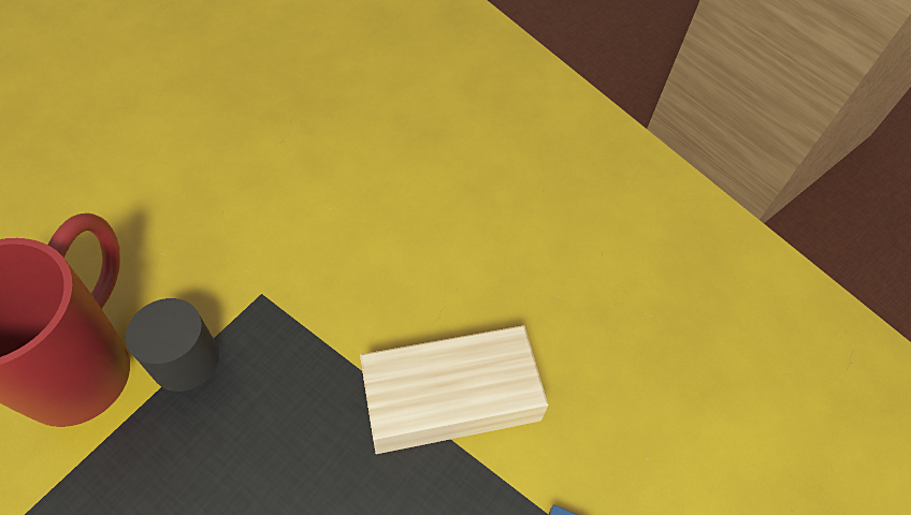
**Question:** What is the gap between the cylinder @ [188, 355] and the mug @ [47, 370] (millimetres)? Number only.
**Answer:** 8

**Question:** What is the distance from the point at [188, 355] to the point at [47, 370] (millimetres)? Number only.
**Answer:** 68

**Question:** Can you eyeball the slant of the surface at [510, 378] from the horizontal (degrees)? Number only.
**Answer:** 0

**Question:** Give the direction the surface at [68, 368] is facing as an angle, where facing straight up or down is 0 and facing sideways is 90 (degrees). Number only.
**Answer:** 88

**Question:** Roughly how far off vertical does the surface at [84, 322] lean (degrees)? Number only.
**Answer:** 1

